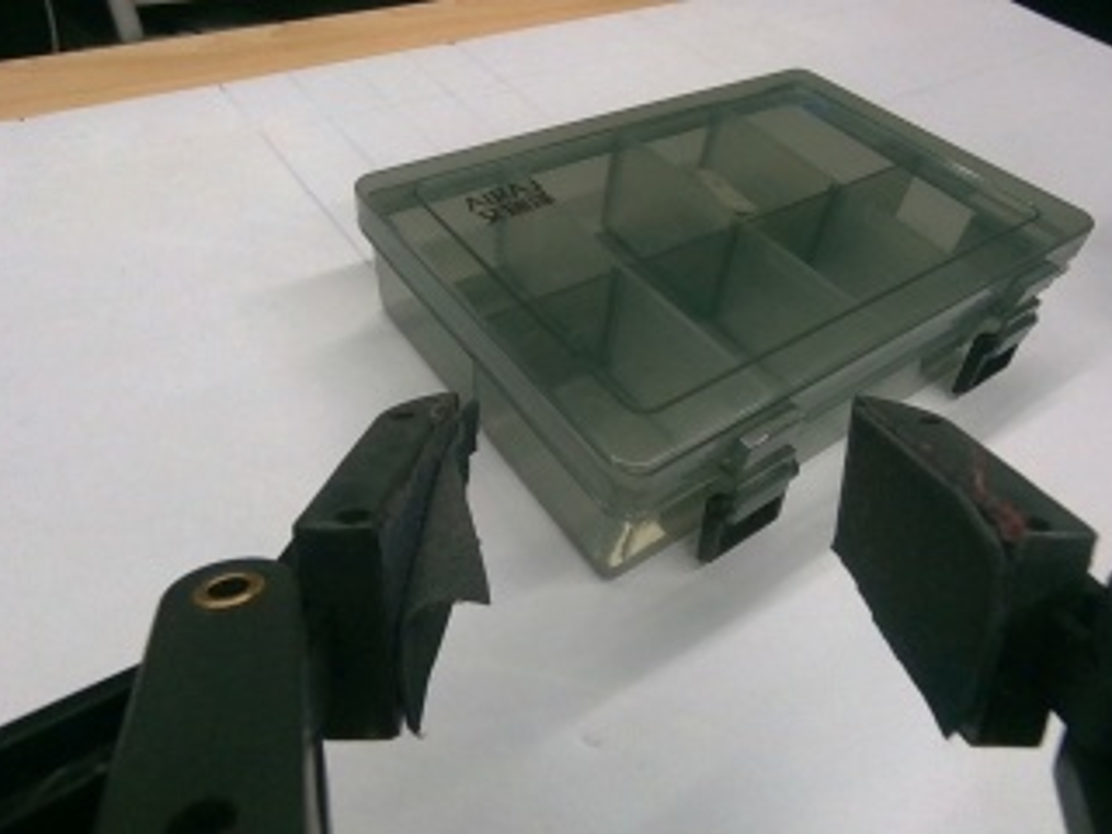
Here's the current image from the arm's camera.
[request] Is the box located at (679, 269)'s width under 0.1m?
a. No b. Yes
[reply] a. No
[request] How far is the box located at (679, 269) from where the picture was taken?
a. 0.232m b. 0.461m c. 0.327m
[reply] a. 0.232m
